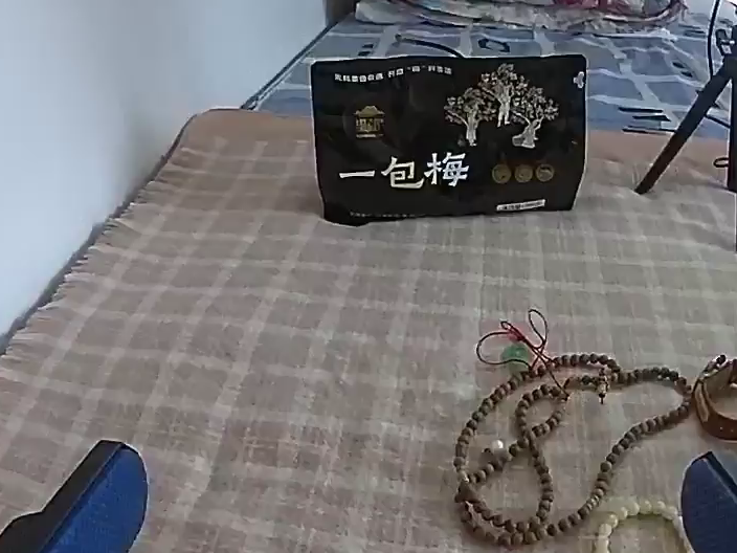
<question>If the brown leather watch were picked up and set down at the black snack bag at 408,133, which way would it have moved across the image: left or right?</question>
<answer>left</answer>
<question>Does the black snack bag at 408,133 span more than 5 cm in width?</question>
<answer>yes</answer>
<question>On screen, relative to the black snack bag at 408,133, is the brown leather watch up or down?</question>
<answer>down</answer>
